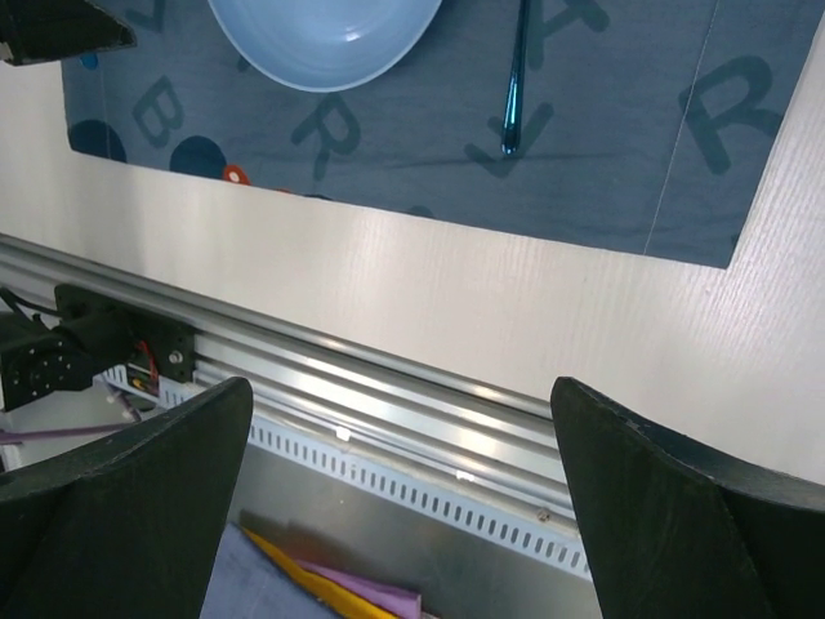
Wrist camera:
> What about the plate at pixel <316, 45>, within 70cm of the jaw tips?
Yes.
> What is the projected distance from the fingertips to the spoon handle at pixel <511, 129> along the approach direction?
22.9cm.
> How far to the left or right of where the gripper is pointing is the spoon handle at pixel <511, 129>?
Right: 7.0cm.
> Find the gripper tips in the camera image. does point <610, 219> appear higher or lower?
Higher.
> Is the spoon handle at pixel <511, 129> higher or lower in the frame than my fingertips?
Higher.
